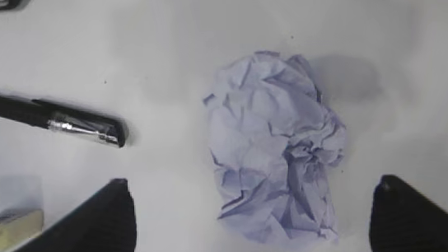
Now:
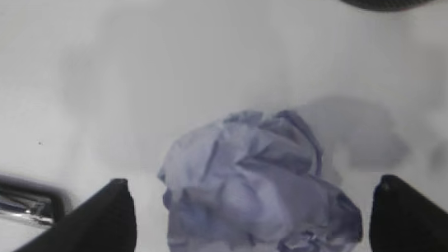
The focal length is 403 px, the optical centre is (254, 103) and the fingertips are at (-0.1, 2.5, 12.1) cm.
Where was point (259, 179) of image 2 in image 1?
[278, 89]
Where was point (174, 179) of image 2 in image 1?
[220, 90]
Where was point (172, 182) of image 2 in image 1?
[218, 92]
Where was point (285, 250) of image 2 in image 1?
[291, 158]
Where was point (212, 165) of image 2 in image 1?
[247, 79]
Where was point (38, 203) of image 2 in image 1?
[104, 126]
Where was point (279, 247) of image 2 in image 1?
[286, 155]
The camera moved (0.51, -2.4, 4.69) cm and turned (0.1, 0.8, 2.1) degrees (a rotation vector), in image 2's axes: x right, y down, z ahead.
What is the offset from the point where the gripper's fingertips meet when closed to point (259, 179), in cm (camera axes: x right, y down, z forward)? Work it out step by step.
In image 1: (278, 89)
Lens distortion: small
Corrected for the turn = (278, 89) rotated by (-0.1, -0.8, -2.1) degrees = (272, 89)
Shift in y = 89 − 179 = -90 px
Pixels from centre = 89 − 103 = -14 px
Depth = (focal length × move down − pixels from centre × move ahead) ÷ shift = (403 × (-2.4) − (-14) × 4.69) ÷ (-90) = (-967.2 − (-65.66)) ÷ (-90) = -901.54 ÷ (-90) = 10.0 cm
Right of the camera = (x − centre x) × depth ÷ focal length = (259 − 254) × 10.0 ÷ 403 = 0.1 cm
Down from the camera = (y − centre y) × depth ÷ focal length = (179 − 103) × 10.0 ÷ 403 = 1.9 cm
Offset = (right, down, depth) − fingertips = (0.1, 1.9, 10.0) − (-0.1, 2.5, 12.1) = (0.2, -0.6, -2.1) cm
Would the fingertips close on that exact spot? maybe
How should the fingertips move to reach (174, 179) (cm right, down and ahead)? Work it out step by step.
In image 1: (220, 90)
Lens distortion: small
Corrected for the turn = (220, 90) rotated by (-0.1, -0.8, -2.1) degrees = (214, 92)
Shift in y = 92 − 179 = -87 px
Pixels from centre = 92 − 103 = -11 px
Depth = (focal length × move down − pixels from centre × move ahead) ÷ shift = (403 × (-2.4) − (-11) × 4.69) ÷ (-87) = (-967.2 − (-51.59)) ÷ (-87) = -915.61 ÷ (-87) = 10.5 cm
Right of the camera = (x − centre x) × depth ÷ focal length = (174 − 254) × 10.5 ÷ 403 = -2.1 cm
Down from the camera = (y − centre y) × depth ÷ focal length = (179 − 103) × 10.5 ÷ 403 = 2.0 cm
Offset = (right, down, depth) − fingertips = (-2.1, 2.0, 10.5) − (-0.1, 2.5, 12.1) = (-2.0, -0.5, -1.6) cm
Would the fingertips close on that exact spot? maybe
